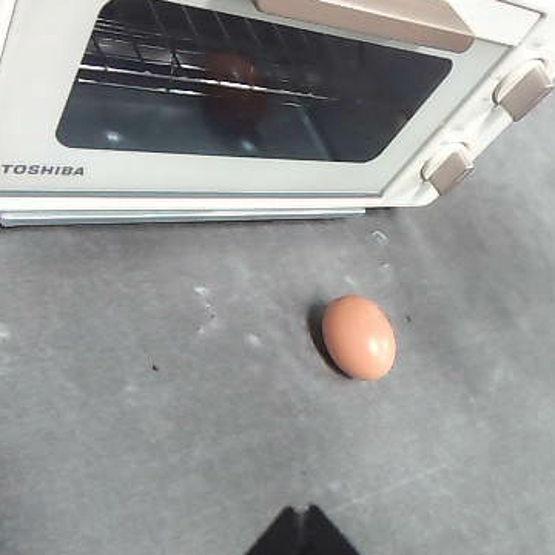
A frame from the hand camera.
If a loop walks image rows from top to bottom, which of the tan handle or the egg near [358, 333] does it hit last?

The egg

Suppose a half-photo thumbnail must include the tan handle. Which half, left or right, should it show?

Right

